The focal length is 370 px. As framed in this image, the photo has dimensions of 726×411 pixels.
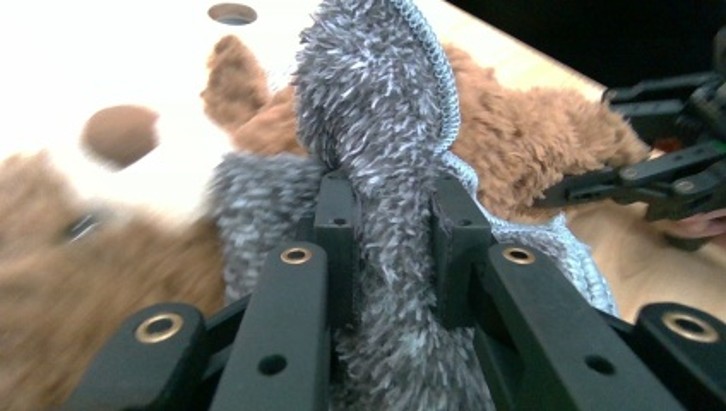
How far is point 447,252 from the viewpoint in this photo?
0.276 feet

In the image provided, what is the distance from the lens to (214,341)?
0.07m

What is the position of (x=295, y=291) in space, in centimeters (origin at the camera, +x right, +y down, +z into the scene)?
(-1.2, 1.5, 6.6)

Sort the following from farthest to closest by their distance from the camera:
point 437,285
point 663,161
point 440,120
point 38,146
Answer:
1. point 38,146
2. point 663,161
3. point 440,120
4. point 437,285

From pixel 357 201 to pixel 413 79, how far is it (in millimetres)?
40

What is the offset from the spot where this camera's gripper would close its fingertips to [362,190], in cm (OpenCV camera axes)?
(-0.5, 0.1, -1.0)

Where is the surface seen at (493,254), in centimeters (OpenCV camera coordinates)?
(2.7, 1.0, 7.7)

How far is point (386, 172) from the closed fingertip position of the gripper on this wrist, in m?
0.01

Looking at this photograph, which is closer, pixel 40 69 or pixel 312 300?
pixel 312 300

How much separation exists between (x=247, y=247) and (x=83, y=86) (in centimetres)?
26.4

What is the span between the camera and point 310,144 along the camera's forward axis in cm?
11.6

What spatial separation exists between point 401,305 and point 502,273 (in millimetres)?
27

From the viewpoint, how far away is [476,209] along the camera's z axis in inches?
3.53

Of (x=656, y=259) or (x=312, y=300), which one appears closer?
(x=312, y=300)

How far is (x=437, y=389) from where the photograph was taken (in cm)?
8.6

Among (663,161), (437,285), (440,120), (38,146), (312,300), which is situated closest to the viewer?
(312,300)

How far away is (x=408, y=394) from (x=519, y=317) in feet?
0.12

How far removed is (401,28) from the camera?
109 millimetres

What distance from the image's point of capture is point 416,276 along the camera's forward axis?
9.1 centimetres

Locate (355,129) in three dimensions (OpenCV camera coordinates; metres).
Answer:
(-0.002, -0.021, 0.102)

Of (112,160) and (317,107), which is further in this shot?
(112,160)

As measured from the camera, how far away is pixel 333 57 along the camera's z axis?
10.3 centimetres

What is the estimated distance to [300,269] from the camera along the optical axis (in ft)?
0.24

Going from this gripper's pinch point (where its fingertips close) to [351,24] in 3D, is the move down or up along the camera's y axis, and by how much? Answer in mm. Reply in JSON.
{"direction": "up", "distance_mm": 47}

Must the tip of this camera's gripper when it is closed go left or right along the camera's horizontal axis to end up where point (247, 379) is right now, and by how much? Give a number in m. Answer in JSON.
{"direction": "left", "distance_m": 0.020}

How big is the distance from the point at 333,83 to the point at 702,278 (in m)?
0.31
